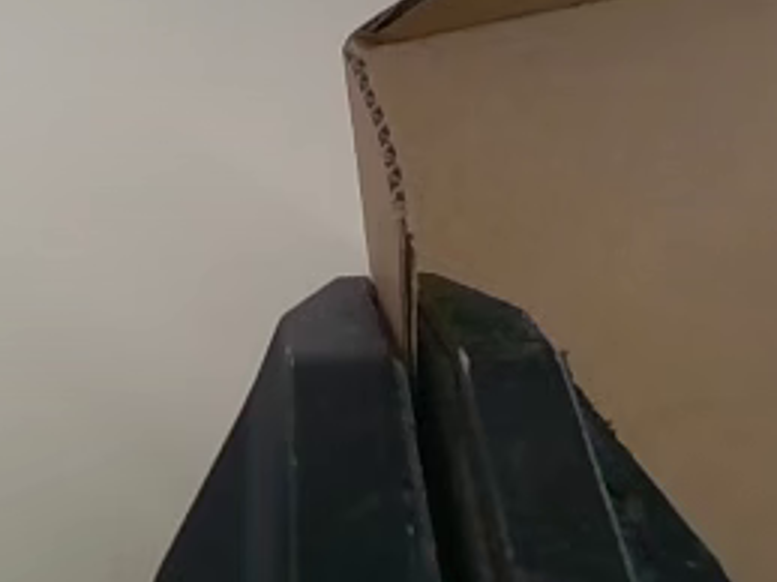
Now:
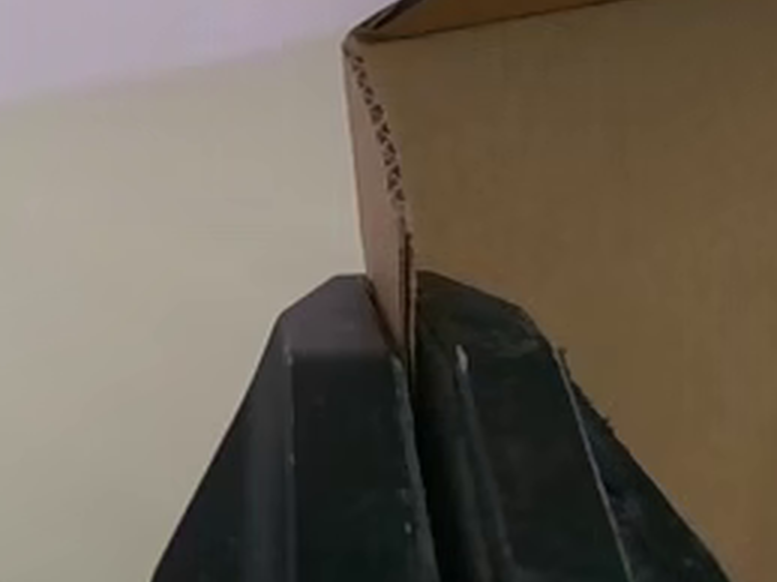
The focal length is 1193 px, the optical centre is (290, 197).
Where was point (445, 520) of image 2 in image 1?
on the gripper
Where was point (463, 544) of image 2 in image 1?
on the gripper
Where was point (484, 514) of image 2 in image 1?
on the gripper
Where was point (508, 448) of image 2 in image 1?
on the gripper
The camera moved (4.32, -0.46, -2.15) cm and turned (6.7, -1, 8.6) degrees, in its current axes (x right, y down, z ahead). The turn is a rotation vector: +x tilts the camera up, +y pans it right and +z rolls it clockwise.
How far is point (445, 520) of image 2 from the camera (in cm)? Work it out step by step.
Match in image 1: it moves with the camera, so can't triangulate
Depth by eye ~ 6.8 cm
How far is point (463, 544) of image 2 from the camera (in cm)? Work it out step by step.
Match in image 1: it moves with the camera, so can't triangulate
Depth by eye ~ 6.5 cm
